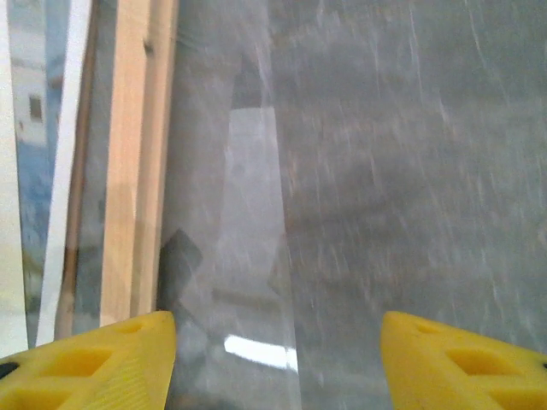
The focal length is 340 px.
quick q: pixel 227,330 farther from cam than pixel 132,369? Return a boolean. True
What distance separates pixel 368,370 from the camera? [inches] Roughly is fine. 6 in.
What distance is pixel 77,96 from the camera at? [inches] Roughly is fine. 7 in.
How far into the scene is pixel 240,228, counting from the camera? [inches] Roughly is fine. 7 in.
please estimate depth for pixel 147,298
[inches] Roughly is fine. 7 in.
